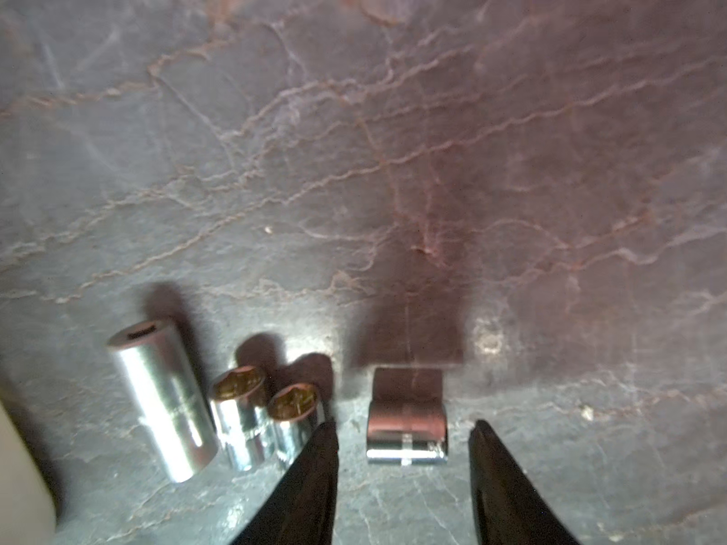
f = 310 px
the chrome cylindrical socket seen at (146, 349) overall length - 49 mm.
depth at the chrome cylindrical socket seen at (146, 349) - 87 mm.
